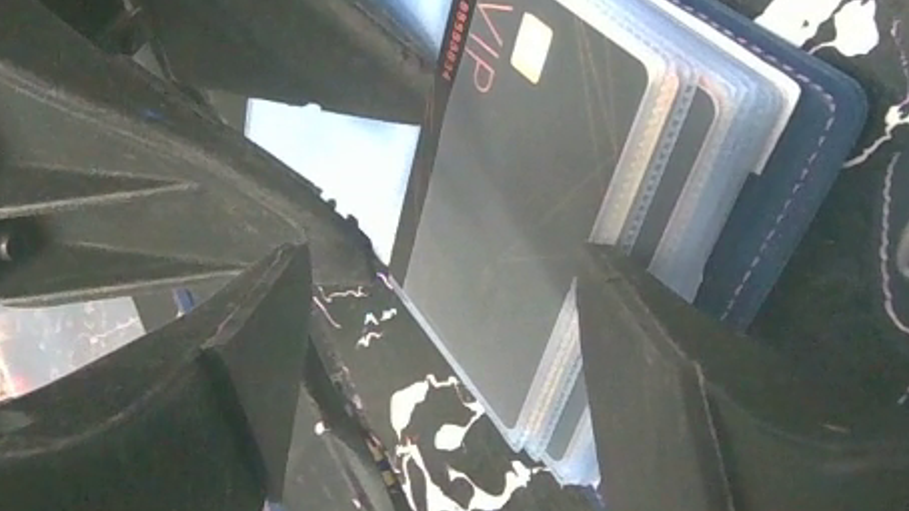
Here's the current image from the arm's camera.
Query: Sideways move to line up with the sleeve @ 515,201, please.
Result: I'd say 1.4 cm right.
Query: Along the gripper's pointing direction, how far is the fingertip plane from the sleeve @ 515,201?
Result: Approximately 1.9 cm.
